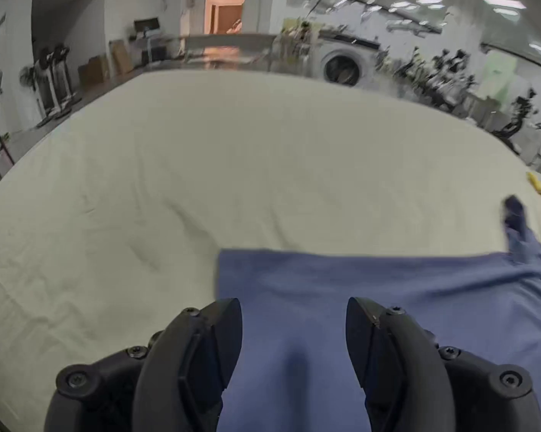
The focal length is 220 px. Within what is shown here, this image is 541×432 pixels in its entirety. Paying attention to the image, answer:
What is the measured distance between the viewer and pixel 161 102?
0.459 metres

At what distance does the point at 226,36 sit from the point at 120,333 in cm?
186.2

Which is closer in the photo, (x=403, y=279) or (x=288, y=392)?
(x=288, y=392)

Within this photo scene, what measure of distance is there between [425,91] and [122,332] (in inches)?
238.42

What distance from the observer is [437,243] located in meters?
0.225

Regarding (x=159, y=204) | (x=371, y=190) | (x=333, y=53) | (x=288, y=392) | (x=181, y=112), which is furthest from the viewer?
(x=333, y=53)

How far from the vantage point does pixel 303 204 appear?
0.255 meters

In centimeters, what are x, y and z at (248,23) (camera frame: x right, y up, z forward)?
(-81.5, 545.6, 455.7)

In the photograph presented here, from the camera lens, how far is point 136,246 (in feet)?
0.638

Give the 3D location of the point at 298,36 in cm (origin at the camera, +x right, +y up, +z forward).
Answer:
(64.6, 498.1, 461.9)

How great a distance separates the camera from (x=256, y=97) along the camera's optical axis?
506 millimetres

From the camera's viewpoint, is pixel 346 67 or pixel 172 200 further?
pixel 346 67

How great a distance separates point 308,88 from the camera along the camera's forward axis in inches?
24.41

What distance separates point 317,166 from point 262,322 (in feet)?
0.761

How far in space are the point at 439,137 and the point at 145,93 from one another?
2.991 ft

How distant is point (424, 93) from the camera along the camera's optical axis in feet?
12.233

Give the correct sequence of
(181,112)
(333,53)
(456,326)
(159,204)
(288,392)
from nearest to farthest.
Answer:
(288,392) → (456,326) → (159,204) → (181,112) → (333,53)

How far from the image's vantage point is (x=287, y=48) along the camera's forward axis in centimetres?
485.1

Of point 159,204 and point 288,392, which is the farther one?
point 159,204

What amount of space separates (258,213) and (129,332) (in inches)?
6.90

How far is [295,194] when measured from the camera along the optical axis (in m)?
0.265

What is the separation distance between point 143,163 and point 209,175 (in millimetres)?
113

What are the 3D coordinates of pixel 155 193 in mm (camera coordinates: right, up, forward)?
(-143, 26, 246)
